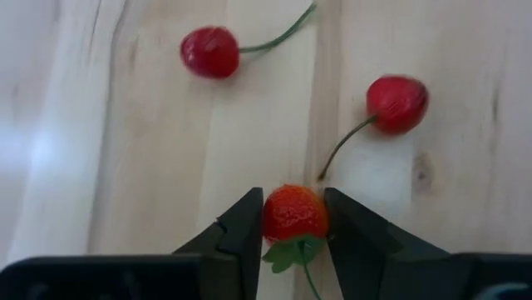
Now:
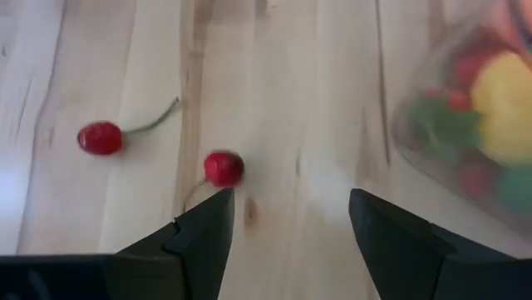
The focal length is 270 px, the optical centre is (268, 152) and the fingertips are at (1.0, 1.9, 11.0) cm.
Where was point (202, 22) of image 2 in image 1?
out of view
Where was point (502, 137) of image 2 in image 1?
out of view
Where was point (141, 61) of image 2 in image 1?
out of view
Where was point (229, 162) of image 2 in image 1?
[412, 90]
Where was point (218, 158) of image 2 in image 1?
[394, 84]
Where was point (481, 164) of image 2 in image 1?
out of view
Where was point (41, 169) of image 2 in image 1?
[121, 100]
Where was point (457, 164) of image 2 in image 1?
out of view
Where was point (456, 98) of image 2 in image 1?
out of view
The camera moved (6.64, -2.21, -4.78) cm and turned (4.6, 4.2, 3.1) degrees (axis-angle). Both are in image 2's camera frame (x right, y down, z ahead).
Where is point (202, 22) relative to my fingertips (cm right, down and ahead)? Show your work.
Match in image 1: out of view, so can't triangulate
Depth ~ 19.3 cm
Right of the camera = (x - centre x) * depth / focal length = (202 - 268) * 19.3 / 270 = -4.7 cm
Down from the camera = (y - centre y) * depth / focal length = (22 - 152) * 19.3 / 270 = -9.3 cm
Offset = (right, down, depth) - fingertips = (-4.7, -9.3, 19.3) - (1.0, 1.9, 11.0) = (-5.7, -11.2, 8.3) cm
Is that point where the fingertips would close? no
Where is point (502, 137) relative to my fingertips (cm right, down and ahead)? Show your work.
Match in image 1: out of view, so can't triangulate
Depth ~ 12.0 cm
Right of the camera ~ 10.6 cm
Down from the camera ~ -0.7 cm
Offset = (right, down, depth) - fingertips = (10.6, -0.7, 12.0) - (1.0, 1.9, 11.0) = (9.6, -2.6, 1.0) cm
Is that point where the fingertips would close? no
